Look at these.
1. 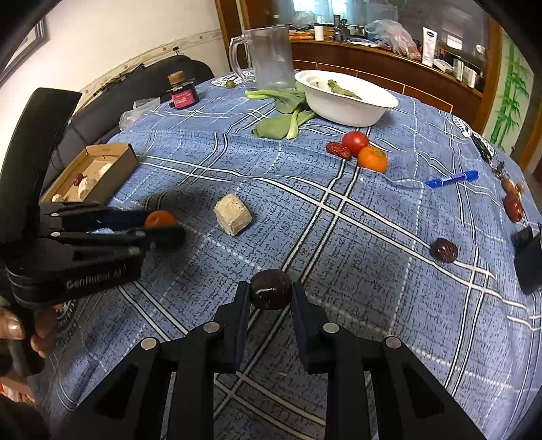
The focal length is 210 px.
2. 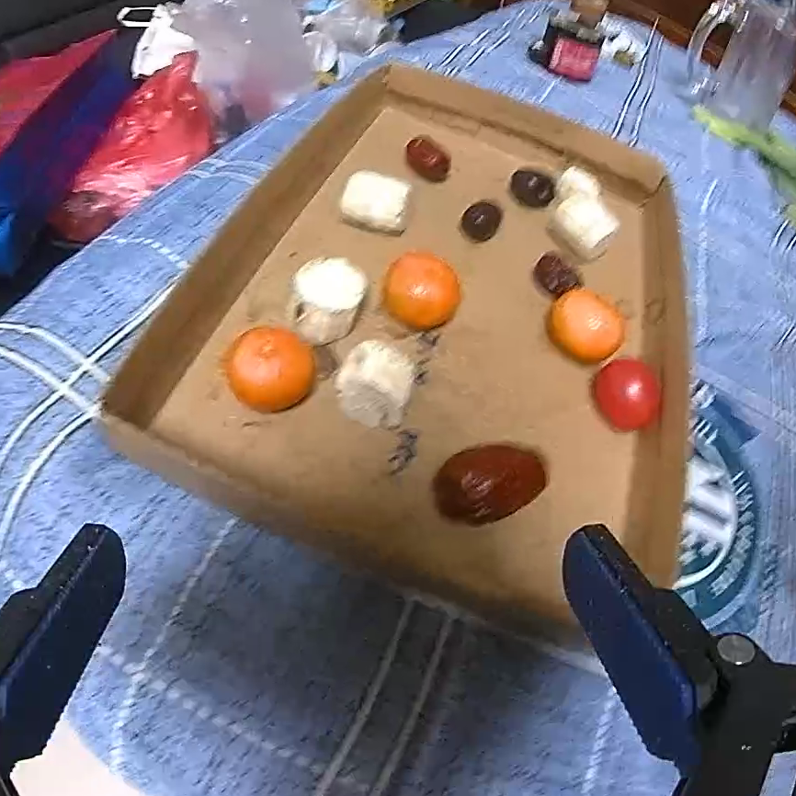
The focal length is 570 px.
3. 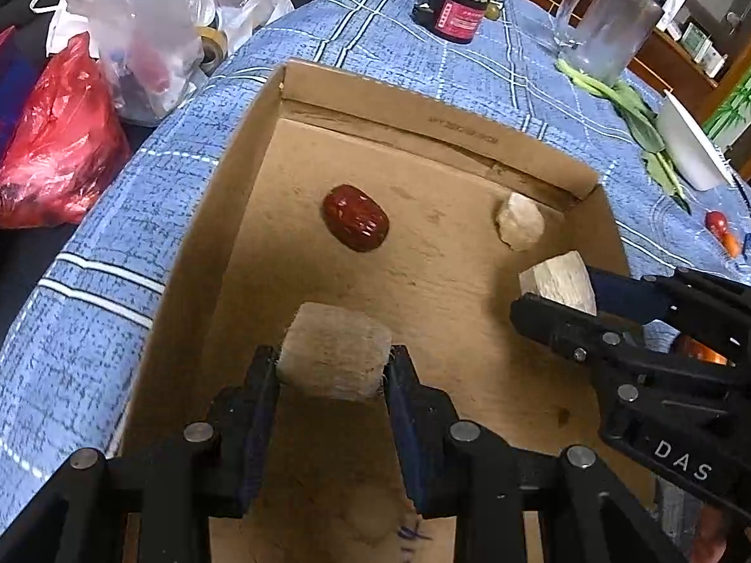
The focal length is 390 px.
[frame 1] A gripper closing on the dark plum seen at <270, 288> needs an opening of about 2.3 cm.
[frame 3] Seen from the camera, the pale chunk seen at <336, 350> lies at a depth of 10.8 cm.
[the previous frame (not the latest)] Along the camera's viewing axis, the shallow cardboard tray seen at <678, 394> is 21.4 cm out.
